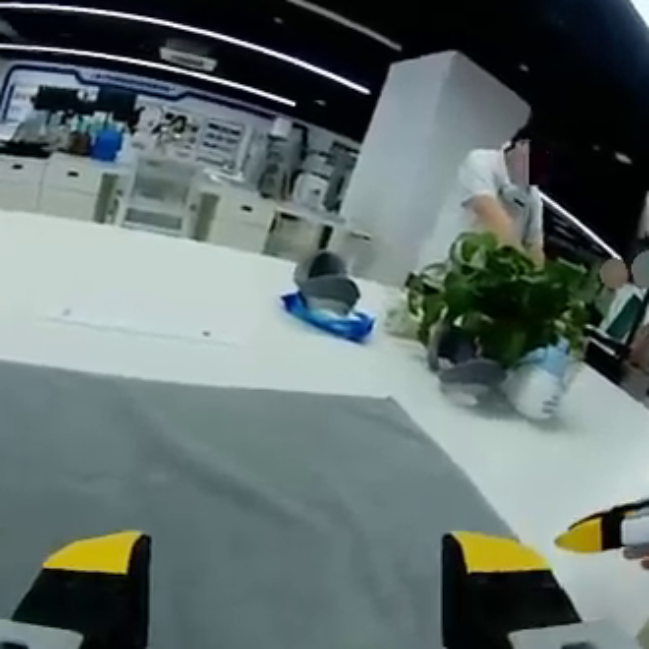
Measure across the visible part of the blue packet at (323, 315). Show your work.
Real size ≈ 17.3 cm
Edges: (282, 302), (369, 331)
Apparent size = √((369 − 282)² + (331 − 302)²) = 92 px
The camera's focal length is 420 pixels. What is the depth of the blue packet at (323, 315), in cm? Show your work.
Depth = focal length × real size ÷ apparent size = 420 × 17.3 ÷ 92 = 79.0 cm
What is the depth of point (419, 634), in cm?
23.8
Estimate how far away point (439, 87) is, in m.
2.875
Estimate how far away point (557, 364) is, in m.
0.662
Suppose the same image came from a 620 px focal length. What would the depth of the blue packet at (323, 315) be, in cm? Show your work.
Depth = focal length × real size ÷ apparent size = 620 × 17.3 ÷ 92 = 116.6 cm
